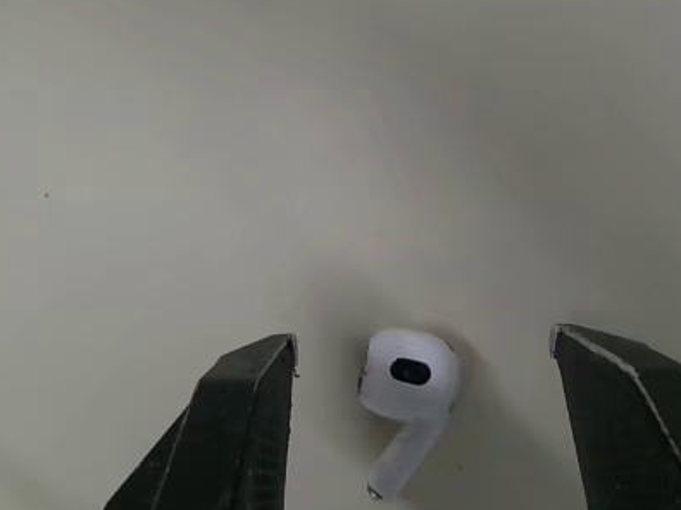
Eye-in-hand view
Looking through the camera, pixel [347, 314] is about 11.4 centimetres away.
The estimated distance from pixel [347, 314] to pixel [480, 178] is 3.2 centimetres.
distance from pixel [276, 460] to pixel [662, 278] is roughly 6.6 centimetres
The photo places pixel [585, 178] at a depth of 10.5 centimetres.
Pixel [523, 240] and pixel [440, 445] are 3.7 centimetres apart.
The depth of pixel [276, 460] is 8.8 centimetres.
